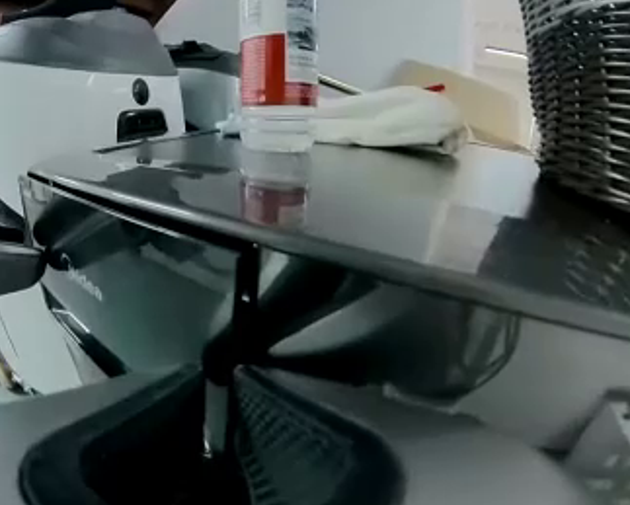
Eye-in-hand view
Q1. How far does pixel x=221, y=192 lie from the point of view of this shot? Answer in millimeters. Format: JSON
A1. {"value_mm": 118}

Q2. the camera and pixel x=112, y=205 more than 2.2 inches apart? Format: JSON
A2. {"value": true}

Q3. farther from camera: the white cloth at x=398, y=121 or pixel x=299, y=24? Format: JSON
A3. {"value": "white cloth at x=398, y=121"}

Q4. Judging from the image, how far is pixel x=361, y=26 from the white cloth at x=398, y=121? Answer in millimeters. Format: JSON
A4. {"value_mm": 1267}

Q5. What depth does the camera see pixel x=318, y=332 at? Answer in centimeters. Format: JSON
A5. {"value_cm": 10.5}

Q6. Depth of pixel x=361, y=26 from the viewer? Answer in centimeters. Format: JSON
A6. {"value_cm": 118.0}

